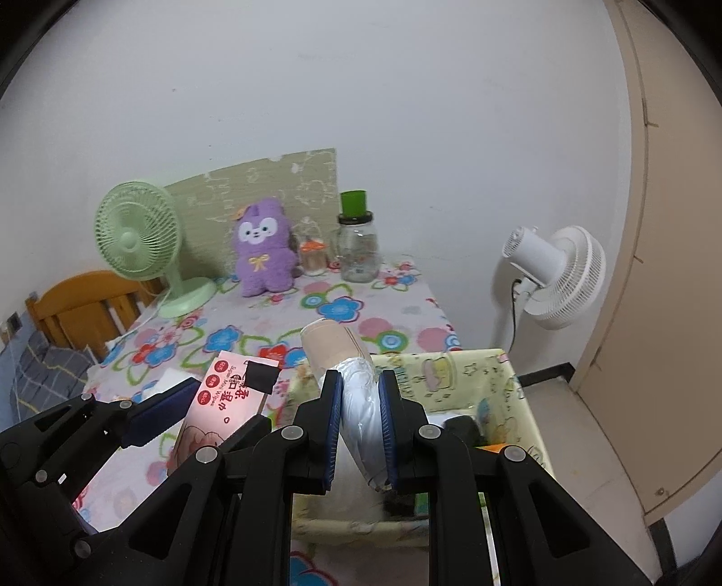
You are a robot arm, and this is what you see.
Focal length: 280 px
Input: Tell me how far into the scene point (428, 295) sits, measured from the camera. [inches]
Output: Roughly 20.7 in from the viewpoint.
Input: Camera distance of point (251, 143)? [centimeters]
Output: That's 53.5 cm.
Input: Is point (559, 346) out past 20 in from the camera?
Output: Yes
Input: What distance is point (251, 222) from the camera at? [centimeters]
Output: It's roughly 57.3 cm from the lens.
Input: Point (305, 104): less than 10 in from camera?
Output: No
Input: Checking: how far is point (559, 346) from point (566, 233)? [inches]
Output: Around 27.3 in.
